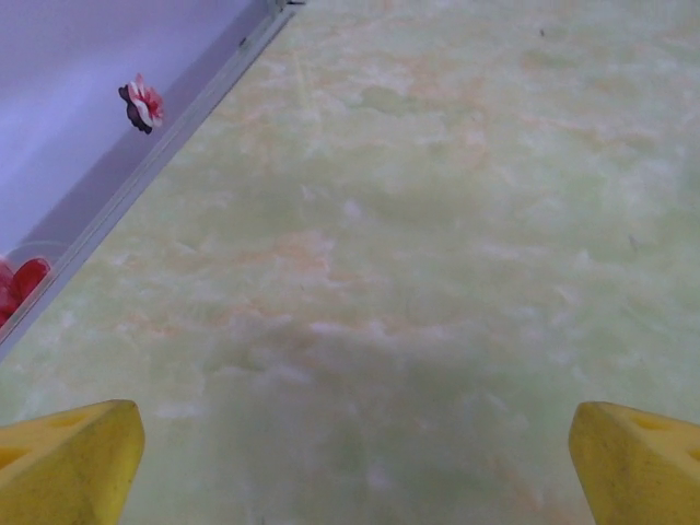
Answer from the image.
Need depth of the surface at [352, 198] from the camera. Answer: 0.237 meters
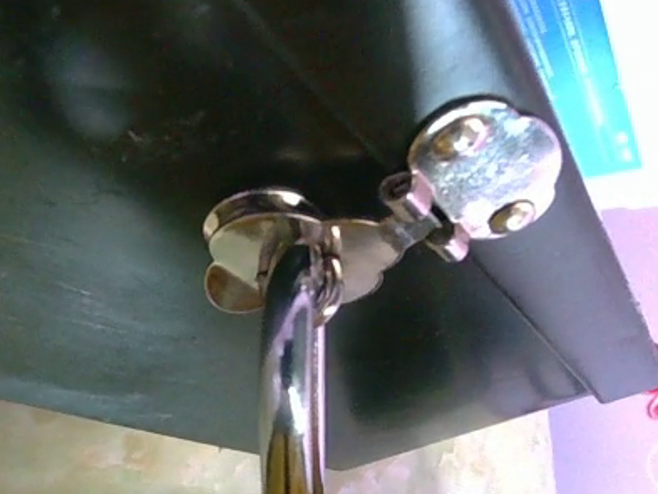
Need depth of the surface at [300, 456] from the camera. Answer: 0.065 meters
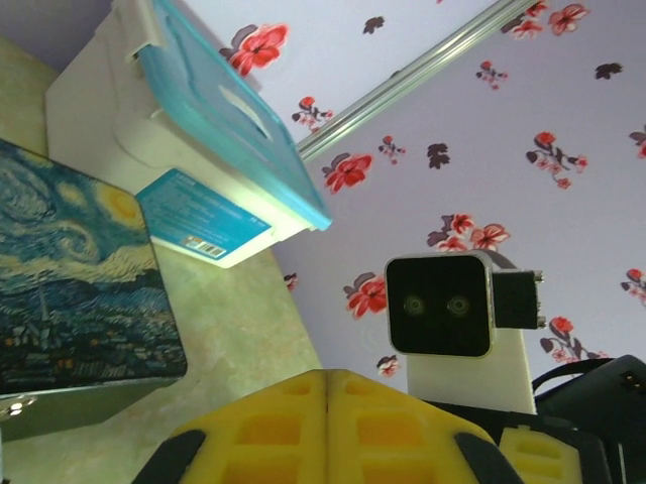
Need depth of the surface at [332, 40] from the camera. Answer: 0.709 meters
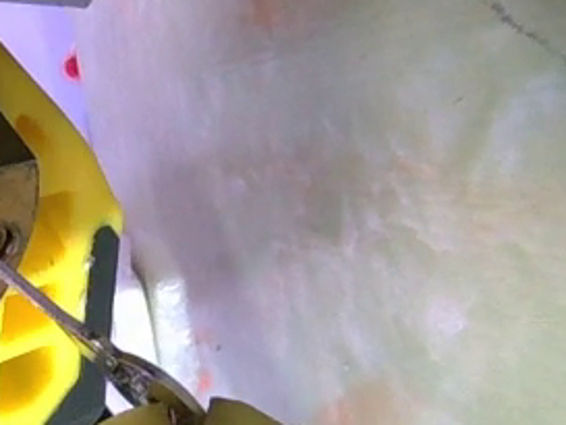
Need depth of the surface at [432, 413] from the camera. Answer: 0.171 meters
